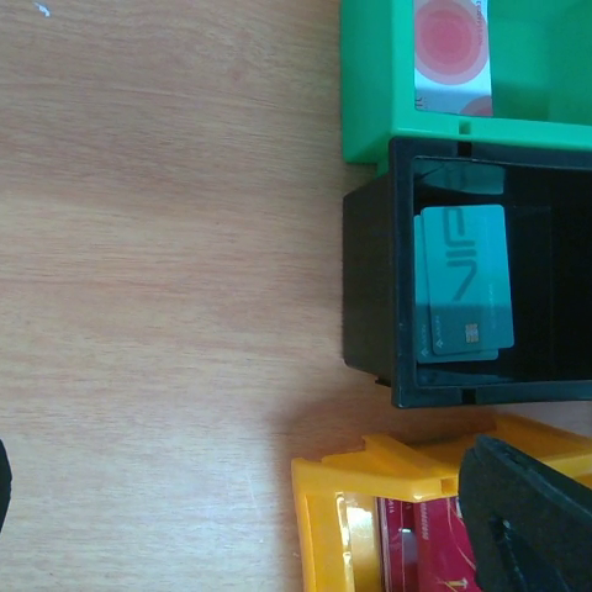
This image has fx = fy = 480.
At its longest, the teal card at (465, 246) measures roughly eighty-five millimetres.
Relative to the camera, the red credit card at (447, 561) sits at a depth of two hundred sixty millimetres.
